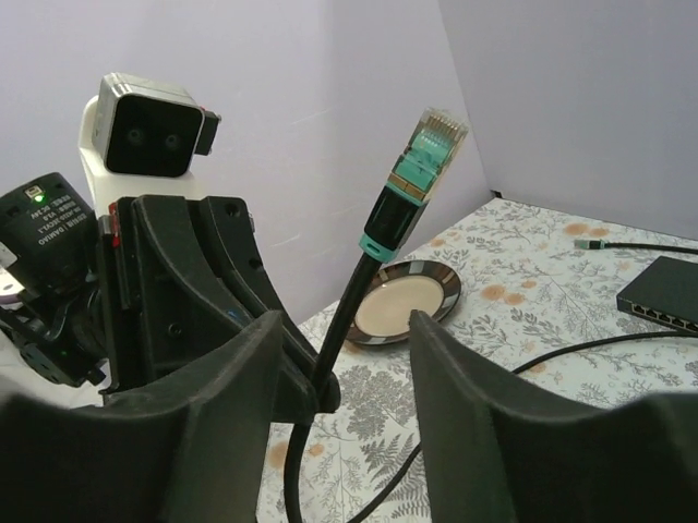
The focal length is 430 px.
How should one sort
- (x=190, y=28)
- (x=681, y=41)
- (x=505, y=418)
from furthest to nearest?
(x=190, y=28) > (x=681, y=41) > (x=505, y=418)

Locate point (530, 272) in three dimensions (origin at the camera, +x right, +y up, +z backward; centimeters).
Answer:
(29.3, -1.1, -69.1)

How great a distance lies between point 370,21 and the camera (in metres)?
0.771

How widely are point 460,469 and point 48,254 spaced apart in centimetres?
24.1

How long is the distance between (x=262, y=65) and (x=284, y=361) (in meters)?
0.686

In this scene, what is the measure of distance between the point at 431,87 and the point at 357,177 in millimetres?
238

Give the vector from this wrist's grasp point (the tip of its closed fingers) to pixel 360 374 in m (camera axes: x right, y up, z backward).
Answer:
(0.018, -0.145, -0.503)

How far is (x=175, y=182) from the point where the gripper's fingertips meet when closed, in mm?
132

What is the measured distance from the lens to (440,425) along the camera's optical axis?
9.4 cm

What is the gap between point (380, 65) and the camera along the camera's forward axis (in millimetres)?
804

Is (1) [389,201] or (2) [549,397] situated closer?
(2) [549,397]

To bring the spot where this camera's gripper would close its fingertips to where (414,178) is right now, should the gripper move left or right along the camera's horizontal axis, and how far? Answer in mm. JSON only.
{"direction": "right", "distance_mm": 18}

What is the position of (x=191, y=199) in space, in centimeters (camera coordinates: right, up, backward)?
(-7.6, 3.2, -20.7)

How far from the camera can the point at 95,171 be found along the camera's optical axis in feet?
0.660

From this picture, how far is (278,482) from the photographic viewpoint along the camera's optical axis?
0.544 meters

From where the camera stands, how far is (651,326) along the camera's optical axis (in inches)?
20.40

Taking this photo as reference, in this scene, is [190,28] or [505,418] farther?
[190,28]

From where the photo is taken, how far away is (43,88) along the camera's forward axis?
599 millimetres

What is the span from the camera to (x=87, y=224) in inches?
9.57

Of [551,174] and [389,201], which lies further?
[551,174]

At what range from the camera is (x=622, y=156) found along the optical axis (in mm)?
662

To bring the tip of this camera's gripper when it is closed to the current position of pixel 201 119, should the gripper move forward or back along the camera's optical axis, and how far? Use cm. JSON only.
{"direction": "forward", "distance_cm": 6.6}

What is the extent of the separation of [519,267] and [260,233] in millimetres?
463

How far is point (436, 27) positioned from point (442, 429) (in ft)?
2.966

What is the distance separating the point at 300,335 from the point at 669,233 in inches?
27.90

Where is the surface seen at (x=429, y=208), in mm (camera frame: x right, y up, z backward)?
(176, 127, -946)

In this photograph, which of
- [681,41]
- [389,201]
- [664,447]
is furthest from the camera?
[681,41]
